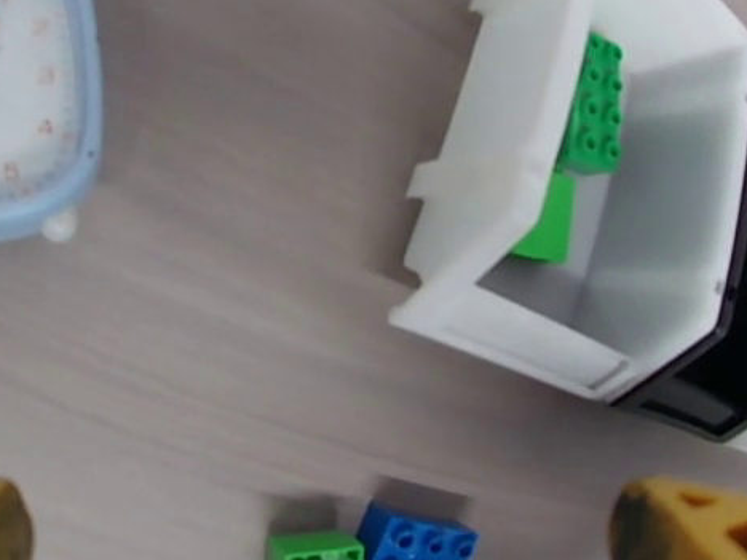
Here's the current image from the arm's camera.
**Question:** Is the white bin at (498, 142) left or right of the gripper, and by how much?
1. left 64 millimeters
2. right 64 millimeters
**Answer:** 2. right 64 millimeters

